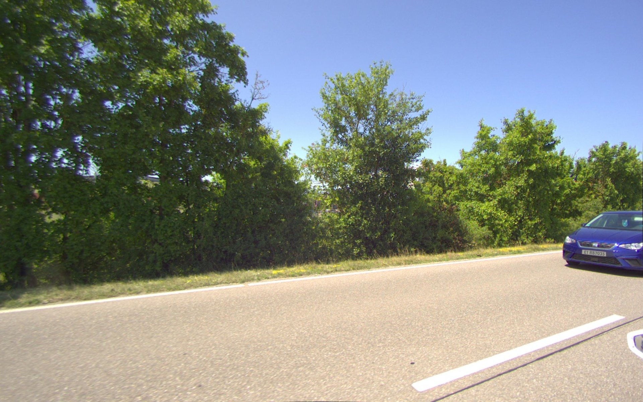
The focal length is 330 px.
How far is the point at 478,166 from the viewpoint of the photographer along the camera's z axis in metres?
14.8

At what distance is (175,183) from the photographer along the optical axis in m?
7.97

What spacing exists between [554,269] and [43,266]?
36.1 feet

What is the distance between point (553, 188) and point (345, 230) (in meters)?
12.0

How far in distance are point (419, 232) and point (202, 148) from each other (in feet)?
25.4

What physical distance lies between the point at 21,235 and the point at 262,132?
5.48 meters

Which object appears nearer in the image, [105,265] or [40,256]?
[40,256]

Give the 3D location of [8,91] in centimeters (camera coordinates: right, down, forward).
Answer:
(-594, -203, 621)

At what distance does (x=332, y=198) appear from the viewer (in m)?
10.5

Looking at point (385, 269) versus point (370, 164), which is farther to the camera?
point (370, 164)

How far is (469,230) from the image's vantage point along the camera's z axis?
43.0 ft

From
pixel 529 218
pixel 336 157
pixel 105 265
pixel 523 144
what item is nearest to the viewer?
pixel 105 265

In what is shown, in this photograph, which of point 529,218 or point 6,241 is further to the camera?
point 529,218

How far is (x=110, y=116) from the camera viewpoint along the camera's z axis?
676cm

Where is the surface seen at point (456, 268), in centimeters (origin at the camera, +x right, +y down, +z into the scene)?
(308, 144, 766)

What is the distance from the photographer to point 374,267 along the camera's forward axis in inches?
297

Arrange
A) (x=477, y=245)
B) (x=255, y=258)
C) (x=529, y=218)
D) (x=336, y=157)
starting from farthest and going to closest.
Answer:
(x=529, y=218) → (x=477, y=245) → (x=336, y=157) → (x=255, y=258)

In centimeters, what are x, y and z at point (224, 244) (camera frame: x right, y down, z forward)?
(-247, 98, 820)

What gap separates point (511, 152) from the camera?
569 inches

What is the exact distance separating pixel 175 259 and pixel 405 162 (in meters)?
7.31

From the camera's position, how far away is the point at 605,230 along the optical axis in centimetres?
880

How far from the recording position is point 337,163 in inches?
405

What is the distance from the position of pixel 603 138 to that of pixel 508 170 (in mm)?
8049
